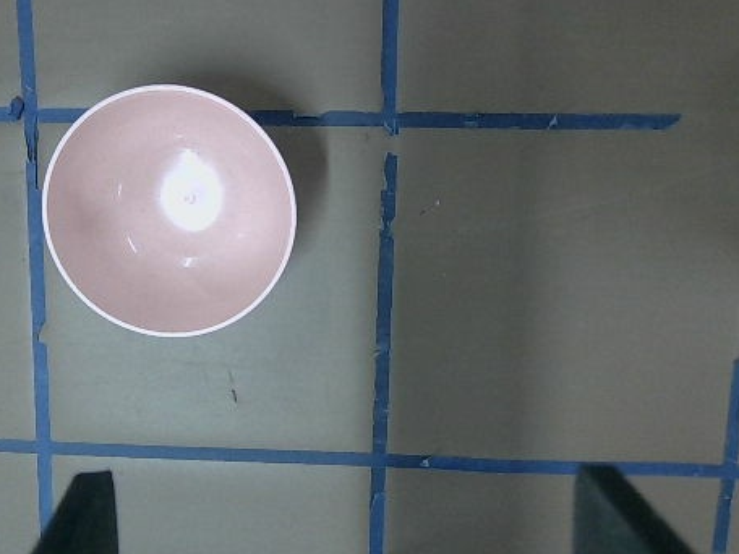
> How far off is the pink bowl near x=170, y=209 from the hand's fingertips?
I'd put it at 356 mm.
